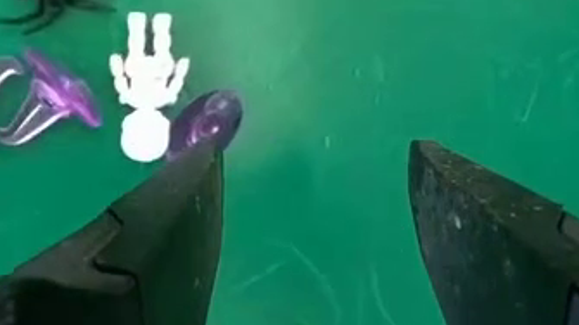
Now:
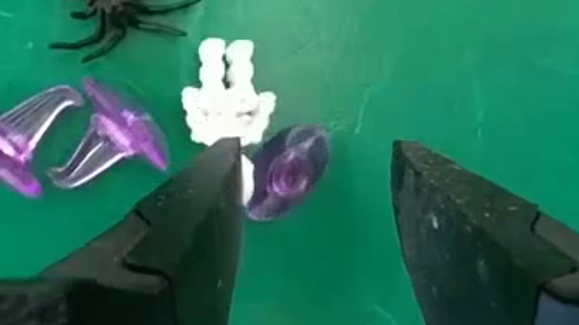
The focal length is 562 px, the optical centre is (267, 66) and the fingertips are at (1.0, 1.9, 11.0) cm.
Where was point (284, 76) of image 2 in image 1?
[202, 46]
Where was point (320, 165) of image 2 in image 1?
[234, 123]
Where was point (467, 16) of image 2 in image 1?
out of view
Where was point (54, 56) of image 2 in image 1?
out of view
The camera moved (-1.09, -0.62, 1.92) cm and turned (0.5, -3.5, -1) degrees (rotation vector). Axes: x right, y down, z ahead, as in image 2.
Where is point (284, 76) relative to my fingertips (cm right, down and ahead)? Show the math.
Match in image 1: (202, 46)
Lens distortion: small
Without the rotation = (202, 46) rotated by (-0.5, 3.5, 1) degrees = (237, 50)
Disparity in x = 237 - 284 = -47 px
Pixels from centre = 237 - 267 = -30 px
Depth = (focal length * move right - pixels from centre * move ahead) / disparity = (562 * (-1.09) - (-30) * 1.92) / (-47) = (-612.58 - (-57.6)) / (-47) = -554.98 / (-47) = 11.8 cm
Right of the camera = (x - centre x) * depth / focal length = (284 - 267) * 11.8 / 562 = 0.4 cm
Down from the camera = (y - centre y) * depth / focal length = (76 - 66) * 11.8 / 562 = 0.2 cm
Offset = (right, down, depth) - fingertips = (0.4, 0.2, 11.8) - (1.0, 1.9, 11.0) = (-0.6, -1.7, 0.8) cm
Would the fingertips close on that exact spot? maybe
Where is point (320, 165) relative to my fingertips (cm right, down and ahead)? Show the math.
Match in image 1: (234, 123)
Lens distortion: small
Without the rotation = (234, 123) rotated by (-0.5, 3.5, 1) degrees = (267, 128)
Disparity in x = 267 - 320 = -53 px
Pixels from centre = 267 - 267 = 0 px
Depth = (focal length * move right - pixels from centre * move ahead) / disparity = (562 * (-1.09) - 0 * 1.92) / (-53) = (-612.58 - 0) / (-53) = -612.58 / (-53) = 11.6 cm
Right of the camera = (x - centre x) * depth / focal length = (320 - 267) * 11.6 / 562 = 1.1 cm
Down from the camera = (y - centre y) * depth / focal length = (165 - 66) * 11.6 / 562 = 2.0 cm
Offset = (right, down, depth) - fingertips = (1.1, 2.0, 11.6) - (1.0, 1.9, 11.0) = (0.1, 0.1, 0.6) cm
Would the fingertips close on that exact spot? maybe
